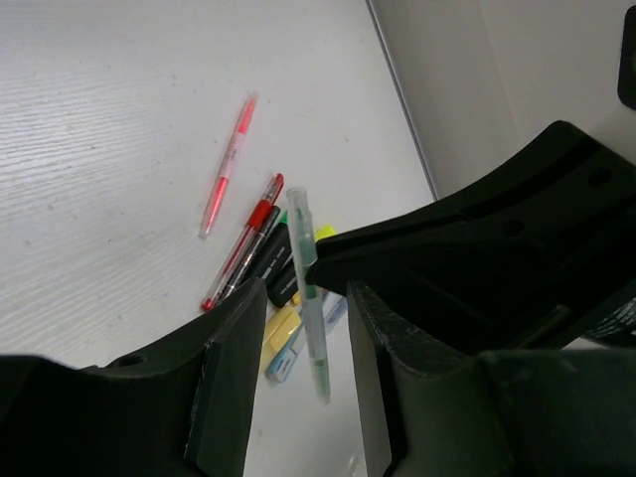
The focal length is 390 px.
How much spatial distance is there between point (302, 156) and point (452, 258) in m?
0.289

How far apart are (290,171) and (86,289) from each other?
0.219m

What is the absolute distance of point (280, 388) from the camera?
348mm

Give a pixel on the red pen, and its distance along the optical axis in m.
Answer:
(256,219), 0.346 m

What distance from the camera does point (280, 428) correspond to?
1.117 feet

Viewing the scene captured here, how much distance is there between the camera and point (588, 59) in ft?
1.682

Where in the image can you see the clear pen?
(300, 224)

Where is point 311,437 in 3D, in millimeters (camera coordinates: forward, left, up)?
(365, 9, -182)

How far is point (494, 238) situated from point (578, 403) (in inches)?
4.93

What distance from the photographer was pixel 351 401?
415 mm

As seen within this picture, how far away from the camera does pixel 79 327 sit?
0.781 feet

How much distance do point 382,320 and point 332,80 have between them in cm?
44.1

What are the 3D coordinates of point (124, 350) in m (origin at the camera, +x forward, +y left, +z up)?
(0.255, 0.130, -0.070)

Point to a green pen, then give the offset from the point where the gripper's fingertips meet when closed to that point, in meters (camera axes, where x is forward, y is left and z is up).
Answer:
(302, 248), offset (0.012, 0.002, 0.014)

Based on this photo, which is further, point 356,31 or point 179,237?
point 356,31

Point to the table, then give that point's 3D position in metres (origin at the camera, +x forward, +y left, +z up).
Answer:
[109,129], at (0.269, 0.147, 0.080)

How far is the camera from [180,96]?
12.41 inches

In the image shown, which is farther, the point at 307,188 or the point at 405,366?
the point at 307,188

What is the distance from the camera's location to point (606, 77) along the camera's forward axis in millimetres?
510

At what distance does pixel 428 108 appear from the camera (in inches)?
26.09

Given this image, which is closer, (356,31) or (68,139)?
(68,139)
